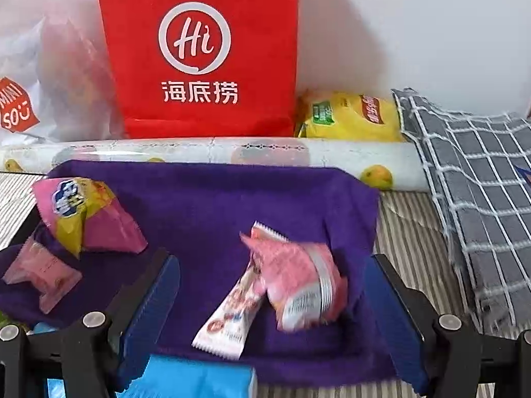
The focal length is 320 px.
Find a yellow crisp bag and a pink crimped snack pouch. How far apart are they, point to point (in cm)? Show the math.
Yellow crisp bag: at (336, 115), depth ≈ 39.4 cm
Pink crimped snack pouch: at (305, 284), depth ≈ 19.7 cm
Gap across the image ≈ 16.1 cm
Depth gap = 39.4 - 19.7 = 19.7 cm
Total distance = sqrt(gap across the image^2 + depth gap^2) = sqrt(16.1^2 + 19.7^2) = 25.4 cm
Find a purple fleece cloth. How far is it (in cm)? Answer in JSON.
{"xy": [191, 210], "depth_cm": 31.6}
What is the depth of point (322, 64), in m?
0.431
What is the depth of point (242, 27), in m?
0.298
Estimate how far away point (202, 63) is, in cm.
32.7
